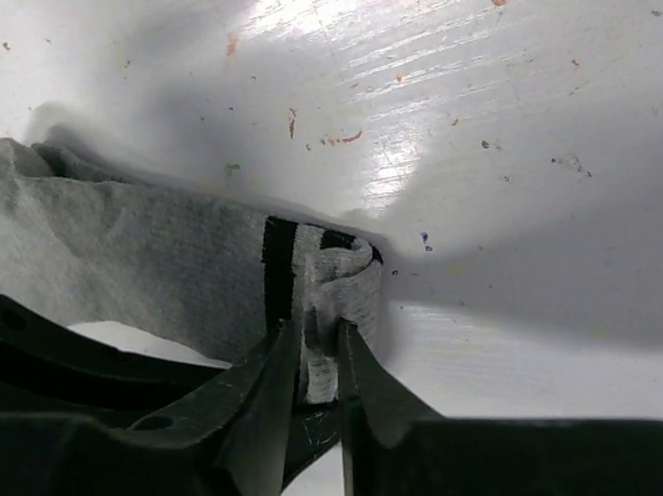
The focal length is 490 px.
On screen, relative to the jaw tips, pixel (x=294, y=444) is lower.
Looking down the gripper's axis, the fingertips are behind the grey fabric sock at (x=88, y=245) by 5.5 centimeters.
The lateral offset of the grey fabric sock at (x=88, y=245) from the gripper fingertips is 9.5 centimeters to the left.
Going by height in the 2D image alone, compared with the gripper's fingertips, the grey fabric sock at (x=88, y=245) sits higher.
